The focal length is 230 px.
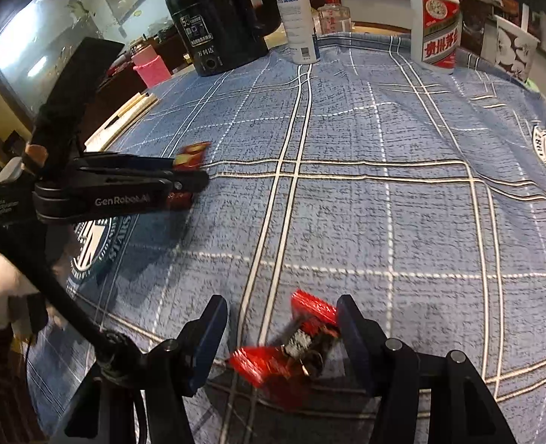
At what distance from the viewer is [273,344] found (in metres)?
0.117

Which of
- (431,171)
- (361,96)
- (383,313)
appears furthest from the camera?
(361,96)

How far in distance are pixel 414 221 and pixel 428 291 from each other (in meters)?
0.047

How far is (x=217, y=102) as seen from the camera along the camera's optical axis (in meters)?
0.286

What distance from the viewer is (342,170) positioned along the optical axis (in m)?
0.167

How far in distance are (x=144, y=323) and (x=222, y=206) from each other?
11.2 centimetres

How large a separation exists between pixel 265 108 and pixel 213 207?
0.454 ft

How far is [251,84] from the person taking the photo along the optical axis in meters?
0.290

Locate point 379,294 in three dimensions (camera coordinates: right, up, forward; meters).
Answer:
(0.060, -0.040, 0.116)

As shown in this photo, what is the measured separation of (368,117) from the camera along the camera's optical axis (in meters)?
0.185

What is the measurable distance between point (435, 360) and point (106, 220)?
309 mm

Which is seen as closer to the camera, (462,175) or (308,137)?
(462,175)

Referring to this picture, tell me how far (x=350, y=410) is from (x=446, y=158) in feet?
0.610

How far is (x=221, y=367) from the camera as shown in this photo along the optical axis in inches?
4.58

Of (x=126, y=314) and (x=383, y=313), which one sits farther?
(x=126, y=314)

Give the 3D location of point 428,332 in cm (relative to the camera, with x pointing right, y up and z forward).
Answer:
(8.7, -6.0, 9.7)

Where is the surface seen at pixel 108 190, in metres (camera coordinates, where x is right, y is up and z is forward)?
(-0.084, 0.018, 0.096)

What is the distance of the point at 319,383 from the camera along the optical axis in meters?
0.100

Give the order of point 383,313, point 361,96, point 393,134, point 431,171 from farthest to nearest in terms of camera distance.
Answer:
point 361,96, point 393,134, point 431,171, point 383,313

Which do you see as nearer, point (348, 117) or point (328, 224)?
point (328, 224)

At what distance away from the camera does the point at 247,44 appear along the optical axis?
327mm

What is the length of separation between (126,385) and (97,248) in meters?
0.216

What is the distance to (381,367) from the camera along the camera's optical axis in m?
0.057
